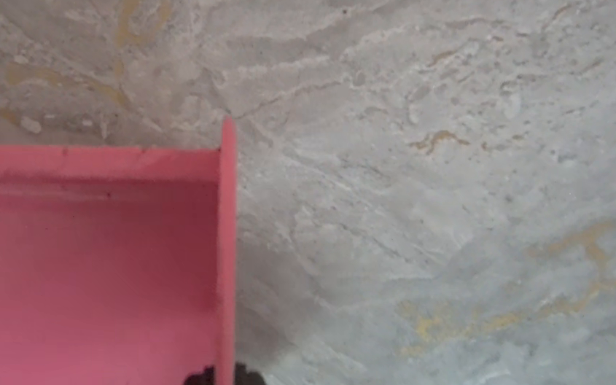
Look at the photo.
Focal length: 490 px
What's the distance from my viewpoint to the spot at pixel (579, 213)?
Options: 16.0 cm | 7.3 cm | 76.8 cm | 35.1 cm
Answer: 16.0 cm
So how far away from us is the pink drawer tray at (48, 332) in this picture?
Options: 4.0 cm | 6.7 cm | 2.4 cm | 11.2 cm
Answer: 11.2 cm
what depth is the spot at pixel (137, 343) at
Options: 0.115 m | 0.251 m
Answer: 0.115 m
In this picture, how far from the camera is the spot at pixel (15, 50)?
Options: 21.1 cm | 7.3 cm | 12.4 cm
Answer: 12.4 cm
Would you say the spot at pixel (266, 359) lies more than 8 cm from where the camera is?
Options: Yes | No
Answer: Yes
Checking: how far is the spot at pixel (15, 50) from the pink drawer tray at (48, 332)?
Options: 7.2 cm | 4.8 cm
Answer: 7.2 cm
